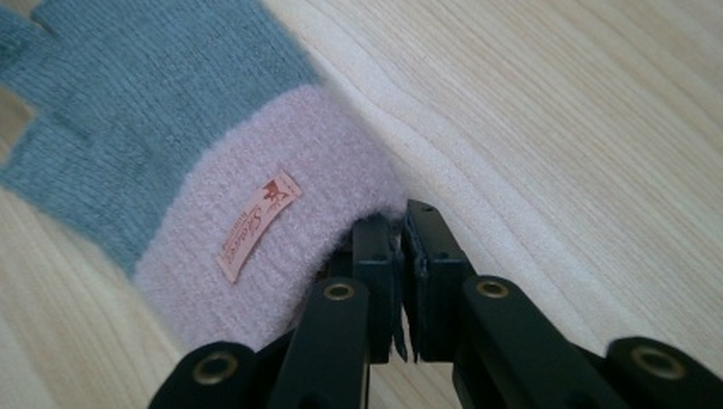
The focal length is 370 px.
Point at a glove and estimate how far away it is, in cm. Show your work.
Pixel: (171, 89)
Edge pixels: (80, 232), (281, 30)
Apparent size = √((281 − 80)² + (232 − 30)²) = 285 px
Real size ≈ 10.7 cm
Distance = focal length × real size / apparent size = 370 × 10.7 / 285 = 13.9 cm
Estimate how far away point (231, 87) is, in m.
0.142
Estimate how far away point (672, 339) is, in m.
0.134
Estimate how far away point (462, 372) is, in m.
0.071
